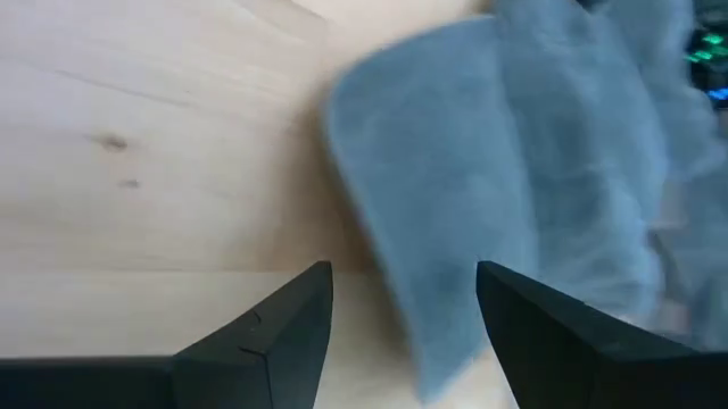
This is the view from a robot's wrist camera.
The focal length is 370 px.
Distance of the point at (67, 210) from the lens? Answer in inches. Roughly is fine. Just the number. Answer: 4
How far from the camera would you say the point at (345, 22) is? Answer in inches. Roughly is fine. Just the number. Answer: 6
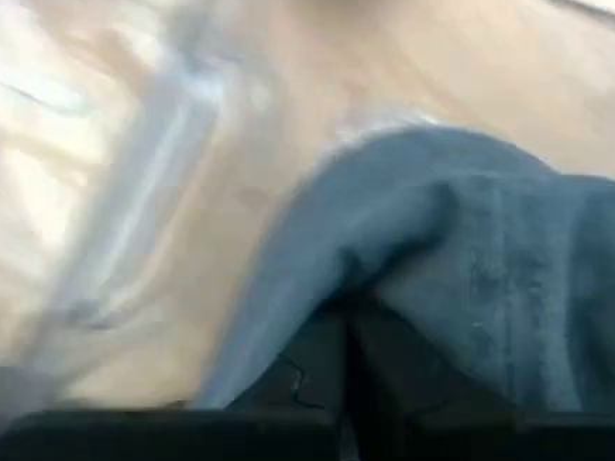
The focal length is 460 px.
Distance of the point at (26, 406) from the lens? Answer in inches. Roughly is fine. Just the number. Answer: 9
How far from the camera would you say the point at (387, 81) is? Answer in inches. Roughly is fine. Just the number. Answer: 8
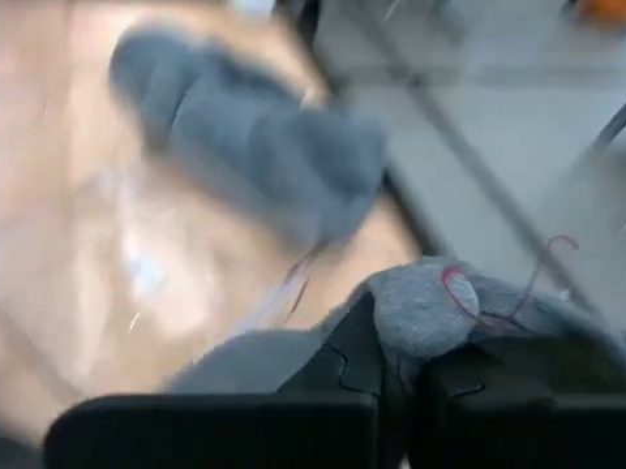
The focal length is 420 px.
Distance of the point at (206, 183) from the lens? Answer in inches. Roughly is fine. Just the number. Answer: 17
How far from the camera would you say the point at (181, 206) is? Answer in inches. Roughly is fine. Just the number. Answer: 16
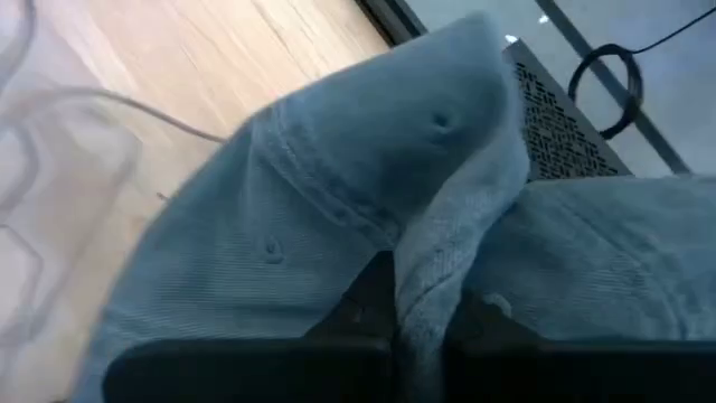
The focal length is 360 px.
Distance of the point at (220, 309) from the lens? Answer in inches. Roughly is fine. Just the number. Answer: 5
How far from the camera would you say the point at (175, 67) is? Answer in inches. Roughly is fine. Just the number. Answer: 9
